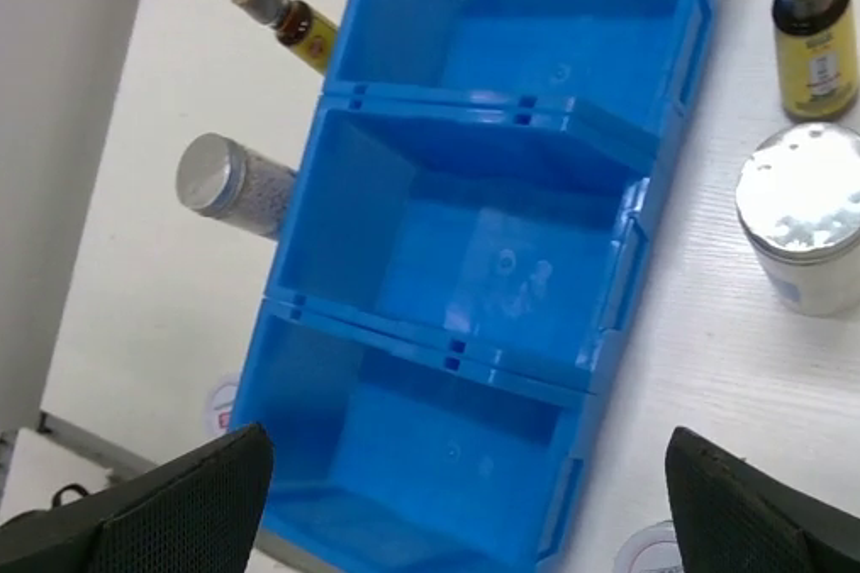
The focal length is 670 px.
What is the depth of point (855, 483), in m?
0.388
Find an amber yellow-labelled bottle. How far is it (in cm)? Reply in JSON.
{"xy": [811, 4], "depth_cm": 31.5}
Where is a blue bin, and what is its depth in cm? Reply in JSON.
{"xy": [431, 467], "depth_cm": 52.4}
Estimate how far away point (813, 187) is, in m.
0.277
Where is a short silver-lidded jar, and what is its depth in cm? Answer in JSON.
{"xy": [811, 185], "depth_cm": 27.7}
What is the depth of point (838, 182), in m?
0.272
